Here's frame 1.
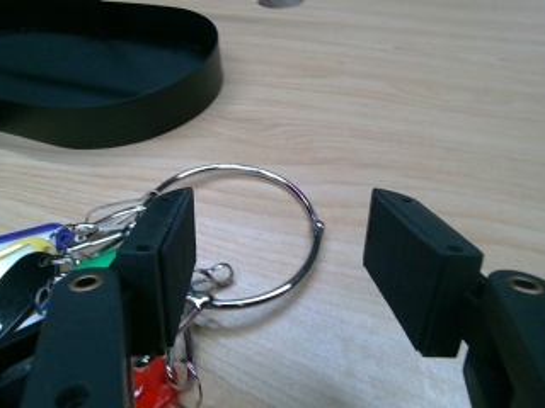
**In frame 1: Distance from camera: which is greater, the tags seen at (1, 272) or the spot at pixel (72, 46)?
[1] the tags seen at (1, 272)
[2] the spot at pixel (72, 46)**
[2]

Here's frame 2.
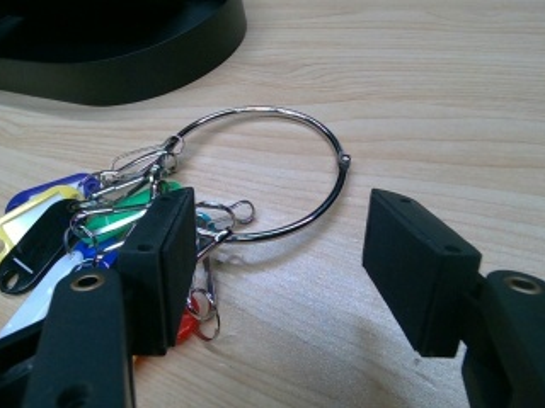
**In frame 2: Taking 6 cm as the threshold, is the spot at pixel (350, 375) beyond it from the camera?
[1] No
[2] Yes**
[2]

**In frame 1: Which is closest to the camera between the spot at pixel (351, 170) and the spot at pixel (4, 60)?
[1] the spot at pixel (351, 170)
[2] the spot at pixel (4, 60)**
[1]

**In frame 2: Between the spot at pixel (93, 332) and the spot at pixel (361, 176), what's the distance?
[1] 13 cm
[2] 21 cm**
[1]

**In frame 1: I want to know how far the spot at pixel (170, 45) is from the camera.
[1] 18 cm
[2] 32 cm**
[2]

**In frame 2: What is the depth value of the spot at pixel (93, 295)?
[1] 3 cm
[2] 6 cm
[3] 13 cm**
[2]

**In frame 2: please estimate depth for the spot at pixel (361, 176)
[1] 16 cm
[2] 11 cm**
[1]

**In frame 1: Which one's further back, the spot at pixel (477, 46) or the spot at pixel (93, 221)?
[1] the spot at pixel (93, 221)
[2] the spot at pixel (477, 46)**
[2]

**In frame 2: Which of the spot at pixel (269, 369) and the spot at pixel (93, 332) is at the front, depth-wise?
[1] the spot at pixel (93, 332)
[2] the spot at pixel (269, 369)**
[1]

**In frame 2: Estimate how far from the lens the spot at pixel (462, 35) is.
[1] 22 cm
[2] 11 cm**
[1]

